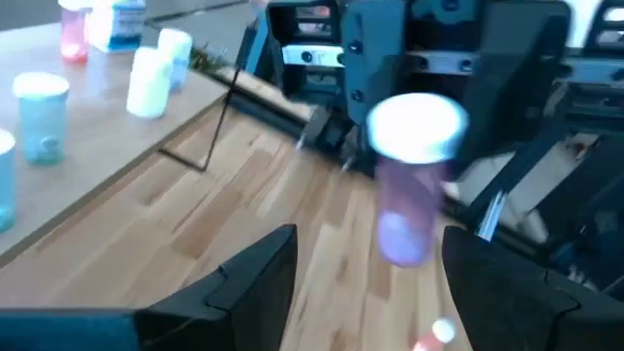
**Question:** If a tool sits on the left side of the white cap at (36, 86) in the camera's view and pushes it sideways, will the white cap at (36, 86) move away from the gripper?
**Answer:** No

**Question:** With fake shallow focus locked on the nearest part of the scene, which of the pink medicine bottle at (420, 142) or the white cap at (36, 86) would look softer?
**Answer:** The white cap

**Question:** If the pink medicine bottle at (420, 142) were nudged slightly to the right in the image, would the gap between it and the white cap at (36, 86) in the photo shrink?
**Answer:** No

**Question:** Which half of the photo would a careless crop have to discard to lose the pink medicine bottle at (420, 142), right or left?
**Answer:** Right

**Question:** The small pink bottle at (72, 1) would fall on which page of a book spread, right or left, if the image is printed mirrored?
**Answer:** Right

